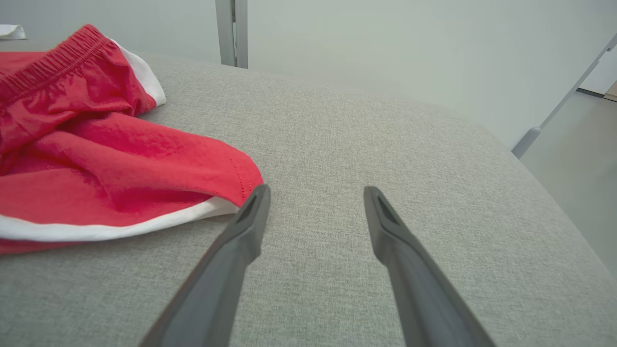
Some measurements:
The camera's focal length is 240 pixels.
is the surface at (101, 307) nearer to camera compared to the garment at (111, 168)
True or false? True.
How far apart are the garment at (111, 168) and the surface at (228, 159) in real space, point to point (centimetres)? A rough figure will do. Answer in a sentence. The distance from the garment at (111, 168) to the surface at (228, 159) is 7 cm.
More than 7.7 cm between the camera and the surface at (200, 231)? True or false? True.
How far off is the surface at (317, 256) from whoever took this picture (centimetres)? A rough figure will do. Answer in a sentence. The surface at (317, 256) is at a depth of 16 cm.
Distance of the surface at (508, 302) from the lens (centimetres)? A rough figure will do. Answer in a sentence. The surface at (508, 302) is at a depth of 16 cm.
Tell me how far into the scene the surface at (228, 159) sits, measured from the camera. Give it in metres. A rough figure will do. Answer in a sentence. The surface at (228, 159) has a depth from the camera of 0.17 m.
